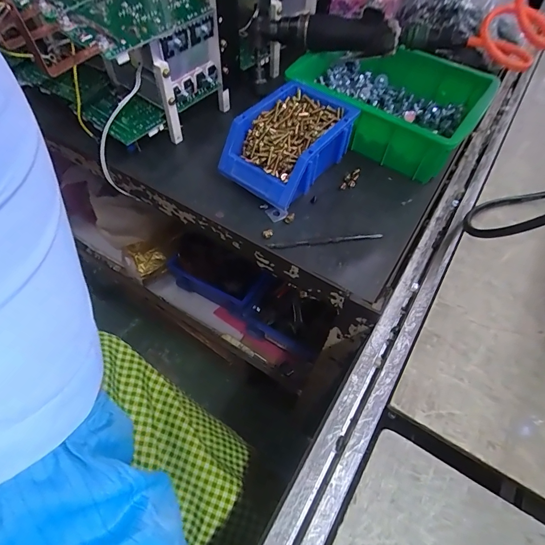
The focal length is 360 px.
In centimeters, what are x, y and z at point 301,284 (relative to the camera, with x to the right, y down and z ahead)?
(3.2, 1.4, 40.9)

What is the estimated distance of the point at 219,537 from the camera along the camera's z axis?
389 millimetres

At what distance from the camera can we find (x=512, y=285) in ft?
1.341

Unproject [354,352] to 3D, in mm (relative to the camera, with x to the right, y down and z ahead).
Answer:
(101, 98, 443)

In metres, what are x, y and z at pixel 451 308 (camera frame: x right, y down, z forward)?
(0.193, 0.038, 0.390)

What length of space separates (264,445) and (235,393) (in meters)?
0.162

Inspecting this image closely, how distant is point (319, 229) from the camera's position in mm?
431

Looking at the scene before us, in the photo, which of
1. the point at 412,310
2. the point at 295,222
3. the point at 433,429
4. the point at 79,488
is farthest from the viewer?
the point at 295,222

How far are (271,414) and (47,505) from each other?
90.3 centimetres

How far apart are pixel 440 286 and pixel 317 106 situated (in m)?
0.263

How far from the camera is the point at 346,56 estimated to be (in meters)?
0.536

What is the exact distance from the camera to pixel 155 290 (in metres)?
0.809

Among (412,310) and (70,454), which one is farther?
(412,310)

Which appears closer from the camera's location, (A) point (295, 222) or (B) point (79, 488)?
(B) point (79, 488)

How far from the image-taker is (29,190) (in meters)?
0.159

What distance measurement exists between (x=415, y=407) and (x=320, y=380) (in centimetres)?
25.7

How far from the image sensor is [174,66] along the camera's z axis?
0.438 meters

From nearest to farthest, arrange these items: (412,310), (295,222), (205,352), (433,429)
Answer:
(433,429), (412,310), (295,222), (205,352)

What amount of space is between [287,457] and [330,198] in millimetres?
791

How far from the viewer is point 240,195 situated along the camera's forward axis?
17.70 inches

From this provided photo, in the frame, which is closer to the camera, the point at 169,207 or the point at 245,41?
the point at 169,207

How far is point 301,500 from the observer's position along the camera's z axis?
29.0 cm

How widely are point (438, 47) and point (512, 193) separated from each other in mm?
227
